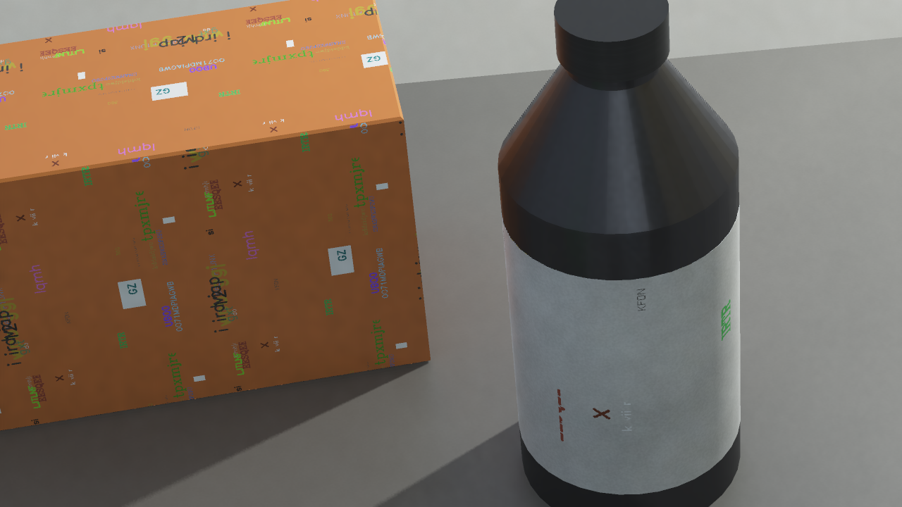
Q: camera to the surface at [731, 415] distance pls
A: about 28.6 in
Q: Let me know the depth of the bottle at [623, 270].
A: about 26.3 in
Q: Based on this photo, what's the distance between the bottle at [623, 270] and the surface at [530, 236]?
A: about 1.1 in
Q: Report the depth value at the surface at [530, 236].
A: about 26.6 in
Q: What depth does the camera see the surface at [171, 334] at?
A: about 30.4 in
